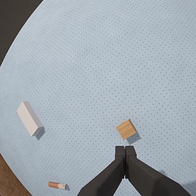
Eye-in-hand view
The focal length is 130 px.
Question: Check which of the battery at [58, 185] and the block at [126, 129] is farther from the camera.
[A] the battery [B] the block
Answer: [A] the battery

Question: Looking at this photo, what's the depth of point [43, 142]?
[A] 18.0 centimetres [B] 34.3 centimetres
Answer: [B] 34.3 centimetres

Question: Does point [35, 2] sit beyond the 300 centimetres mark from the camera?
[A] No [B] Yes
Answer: [A] No

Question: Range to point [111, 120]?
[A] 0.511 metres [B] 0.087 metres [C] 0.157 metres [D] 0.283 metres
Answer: [D] 0.283 metres

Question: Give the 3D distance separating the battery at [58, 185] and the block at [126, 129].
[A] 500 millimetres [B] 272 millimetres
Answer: [B] 272 millimetres

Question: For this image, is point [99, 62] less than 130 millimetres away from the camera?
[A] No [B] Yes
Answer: [A] No

